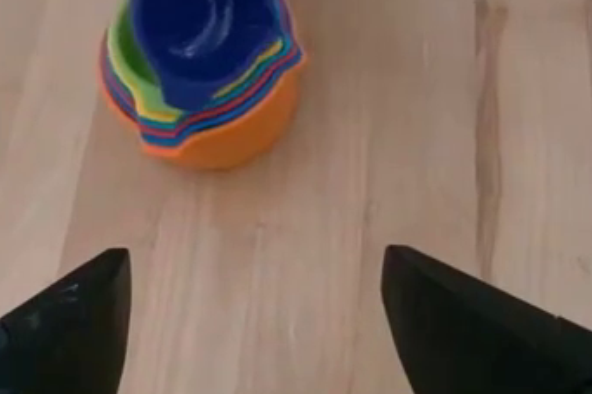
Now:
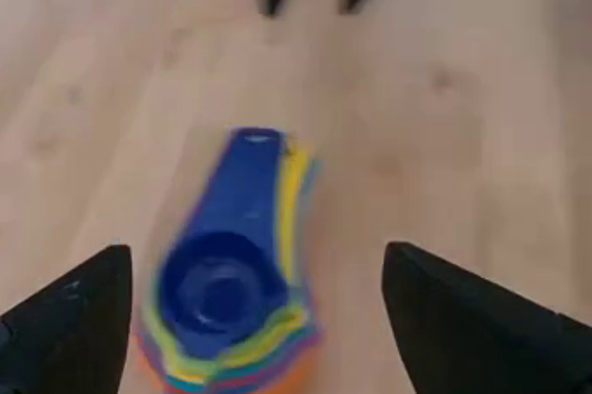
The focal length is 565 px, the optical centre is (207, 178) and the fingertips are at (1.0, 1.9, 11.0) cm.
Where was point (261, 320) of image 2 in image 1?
[243, 56]
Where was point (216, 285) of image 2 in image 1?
[194, 4]
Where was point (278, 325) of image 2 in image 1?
[261, 55]
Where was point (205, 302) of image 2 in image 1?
[182, 30]
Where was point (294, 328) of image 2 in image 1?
[277, 53]
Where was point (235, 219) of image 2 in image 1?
out of view
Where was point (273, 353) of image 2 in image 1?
[256, 80]
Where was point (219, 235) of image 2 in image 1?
out of view
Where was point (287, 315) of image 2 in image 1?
[270, 44]
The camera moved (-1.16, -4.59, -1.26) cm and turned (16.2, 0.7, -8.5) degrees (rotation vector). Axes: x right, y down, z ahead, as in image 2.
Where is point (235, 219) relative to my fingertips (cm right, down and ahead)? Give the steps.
Match in image 1: out of view, so can't triangulate
Depth by eye ≈ 26.3 cm
Right of the camera = (x − centre x) × depth ÷ focal length = (235 − 207) × 26.3 ÷ 565 = 1.3 cm
Down from the camera = (y − centre y) × depth ÷ focal length = (219 − 178) × 26.3 ÷ 565 = 1.9 cm
Offset = (right, down, depth) − fingertips = (1.3, 1.9, 26.3) − (1.0, 1.9, 11.0) = (0.3, 0.0, 15.3) cm
Between the fingers? no
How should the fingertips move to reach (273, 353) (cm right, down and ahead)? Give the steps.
Match in image 1: (256, 80)
Lens distortion: small
Without the rotation = (256, 80) rotated by (-16.2, -0.7, 8.5) degrees = (251, 248)
Shift in y = 248 − 353 = -105 px
Pixels from centre = 248 − 178 = 70 px
Depth = (focal length × move down − pixels from centre × move ahead) ÷ shift = (565 × (-4.59) − 70 × (-1.26)) ÷ (-105) = (-2593.35 − (-88.2)) ÷ (-105) = -2505.15 ÷ (-105) = 23.9 cm
Right of the camera = (x − centre x) × depth ÷ focal length = (273 − 207) × 23.9 ÷ 565 = 2.8 cm
Down from the camera = (y − centre y) × depth ÷ focal length = (353 − 178) × 23.9 ÷ 565 = 7.4 cm
Offset = (right, down, depth) − fingertips = (2.8, 7.4, 23.9) − (1.0, 1.9, 11.0) = (1.8, 5.5, 12.9) cm
Between the fingers? no
